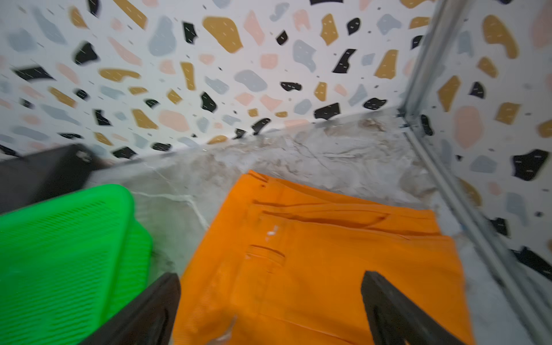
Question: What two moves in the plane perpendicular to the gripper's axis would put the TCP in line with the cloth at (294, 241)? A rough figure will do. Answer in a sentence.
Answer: It's 1in right and 4in down in the gripper's frame.

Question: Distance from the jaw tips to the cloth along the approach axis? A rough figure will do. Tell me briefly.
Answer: About 5in, forward only.

